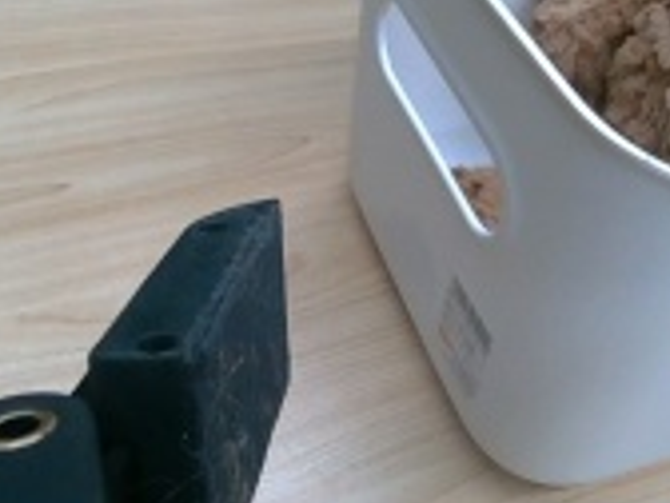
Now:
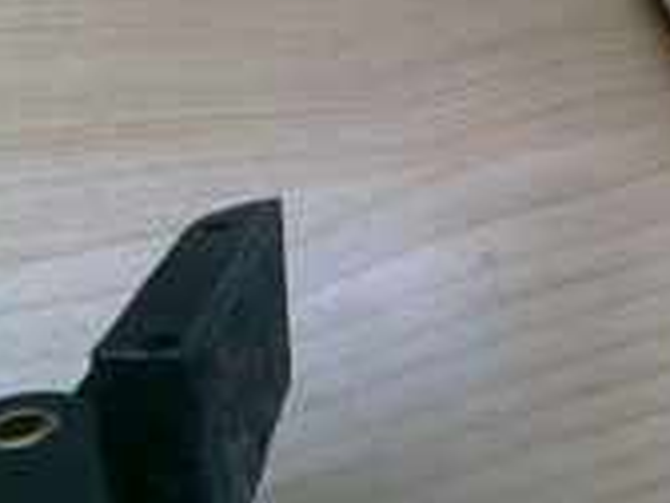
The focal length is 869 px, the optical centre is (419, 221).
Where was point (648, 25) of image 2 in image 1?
[434, 387]
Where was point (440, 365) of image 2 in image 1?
out of view
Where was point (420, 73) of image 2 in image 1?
[287, 444]
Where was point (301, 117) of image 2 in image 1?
hidden
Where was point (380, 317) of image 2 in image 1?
out of view
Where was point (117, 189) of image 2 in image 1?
out of view
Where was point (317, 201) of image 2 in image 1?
out of view
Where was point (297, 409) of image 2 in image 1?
out of view
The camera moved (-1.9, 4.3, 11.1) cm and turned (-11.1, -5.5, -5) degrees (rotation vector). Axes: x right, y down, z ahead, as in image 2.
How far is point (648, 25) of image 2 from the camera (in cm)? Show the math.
In image 1: (434, 387)
Lens distortion: small
Without the rotation = (434, 387) rotated by (11.1, 5.5, 5) degrees = (510, 221)
Shift in y = 221 - 25 = 196 px
Pixels from centre = 221 - 221 = 0 px
Depth = (focal length · move down - pixels from centre · move ahead) / shift = (869 · 4.3 - 0 · 11.1) / 196 = (3736.7 - 0) / 196 = 3736.7 / 196 = 19.1 cm
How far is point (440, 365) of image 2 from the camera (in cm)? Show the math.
In image 1: out of view, so can't triangulate
Depth ≈ 14.6 cm
